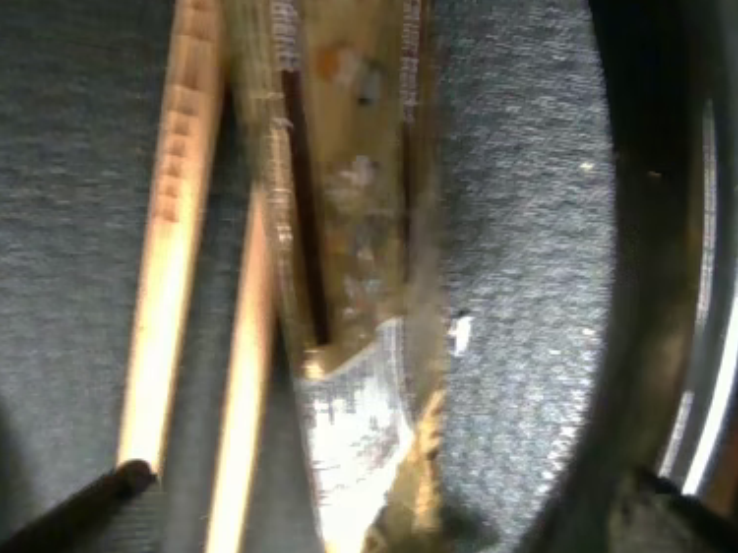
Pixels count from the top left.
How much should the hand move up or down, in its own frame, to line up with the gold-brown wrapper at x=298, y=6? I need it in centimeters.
6.7 centimeters up

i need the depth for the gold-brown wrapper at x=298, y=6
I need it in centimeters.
7.1 centimeters

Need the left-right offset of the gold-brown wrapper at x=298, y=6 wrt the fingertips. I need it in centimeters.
0.9 centimeters left

